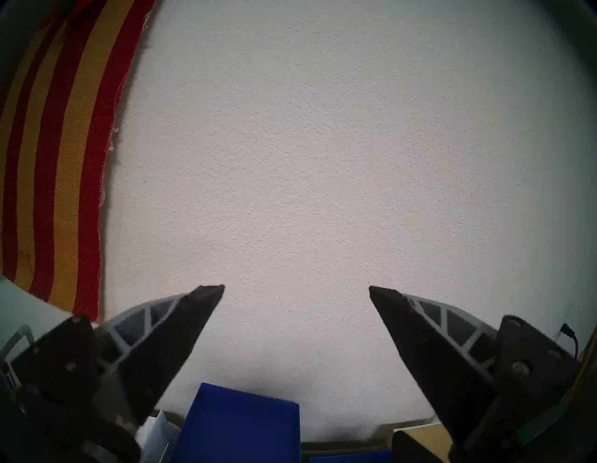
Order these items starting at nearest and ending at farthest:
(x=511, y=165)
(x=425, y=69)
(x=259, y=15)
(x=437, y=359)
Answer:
1. (x=437, y=359)
2. (x=259, y=15)
3. (x=425, y=69)
4. (x=511, y=165)

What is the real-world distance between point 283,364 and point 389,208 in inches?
11.58

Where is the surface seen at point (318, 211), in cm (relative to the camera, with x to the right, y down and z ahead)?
(2.9, -2.5, 30.1)

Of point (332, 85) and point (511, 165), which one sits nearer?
point (332, 85)

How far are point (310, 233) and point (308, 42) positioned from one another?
24.0cm

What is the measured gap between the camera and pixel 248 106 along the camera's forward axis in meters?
0.26

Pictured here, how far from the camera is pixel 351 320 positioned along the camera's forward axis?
0.35 metres

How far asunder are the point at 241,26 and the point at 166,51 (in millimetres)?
97

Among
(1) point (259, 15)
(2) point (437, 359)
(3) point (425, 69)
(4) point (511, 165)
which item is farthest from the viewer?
(4) point (511, 165)

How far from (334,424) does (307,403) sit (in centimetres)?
10.0

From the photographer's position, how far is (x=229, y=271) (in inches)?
12.14

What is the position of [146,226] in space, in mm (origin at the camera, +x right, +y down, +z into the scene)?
(-198, -5, 282)

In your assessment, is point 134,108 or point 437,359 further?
point 134,108

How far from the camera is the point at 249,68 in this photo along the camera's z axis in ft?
0.82

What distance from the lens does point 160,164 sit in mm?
266

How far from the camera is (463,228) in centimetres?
33.3

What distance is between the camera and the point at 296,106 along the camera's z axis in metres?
0.27

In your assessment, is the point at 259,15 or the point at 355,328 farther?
the point at 355,328

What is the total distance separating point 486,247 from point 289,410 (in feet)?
1.43

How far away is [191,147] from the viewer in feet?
0.87

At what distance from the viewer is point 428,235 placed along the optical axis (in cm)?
32.8

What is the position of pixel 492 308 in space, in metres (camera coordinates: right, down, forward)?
(0.387, 0.155, 0.387)

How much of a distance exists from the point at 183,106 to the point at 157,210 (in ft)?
0.44
